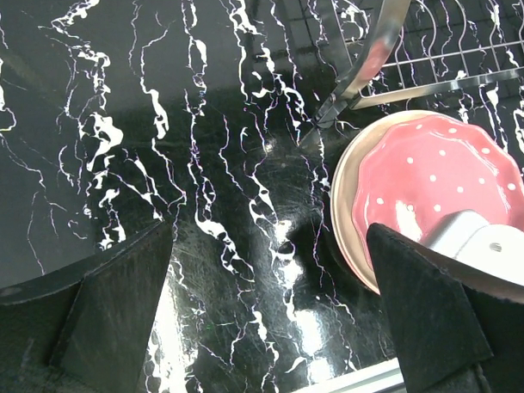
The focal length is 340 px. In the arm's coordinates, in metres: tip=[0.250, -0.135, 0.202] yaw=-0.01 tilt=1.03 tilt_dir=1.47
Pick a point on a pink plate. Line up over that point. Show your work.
Pink plate: at (434, 167)
Where the gripper would land: (243, 238)
Gap right in the image ≈ 0.193 m
Gap up in the image ≈ 0.075 m
Image right, in the arm's axes = (cos(yaw), sin(yaw)) = (cos(-0.01), sin(-0.01)) = (1.000, -0.010)
Image up, in the arm's axes = (-sin(yaw), cos(yaw)) = (0.010, 1.000)
Move = gap right × image right + gap up × image up = 0.193 × (1.000, -0.010) + 0.075 × (0.010, 1.000) = (0.194, 0.073) m
Target = tip + move = (0.250, -0.135) + (0.194, 0.073) = (0.444, -0.062) m
Length of the move = √(0.194² + 0.073²) = 0.207 m
Already lined up (within 0.02 m)? 0.207 ≥ 0.02, so no
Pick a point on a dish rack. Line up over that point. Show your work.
Dish rack: at (406, 39)
Where the gripper would land: (243, 238)
Gap right in the image ≈ 0.185 m
Gap up in the image ≈ 0.236 m
Image right, in the arm's axes = (cos(yaw), sin(yaw)) = (cos(-0.01), sin(-0.01)) = (1.000, -0.010)
Image up, in the arm's axes = (-sin(yaw), cos(yaw)) = (0.010, 1.000)
Move = gap right × image right + gap up × image up = 0.185 × (1.000, -0.010) + 0.236 × (0.010, 1.000) = (0.187, 0.234) m
Target = tip + move = (0.250, -0.135) + (0.187, 0.234) = (0.437, 0.099) m
Length of the move = √(0.187² + 0.234²) = 0.300 m
Already lined up (within 0.02 m)? 0.300 ≥ 0.02, so no
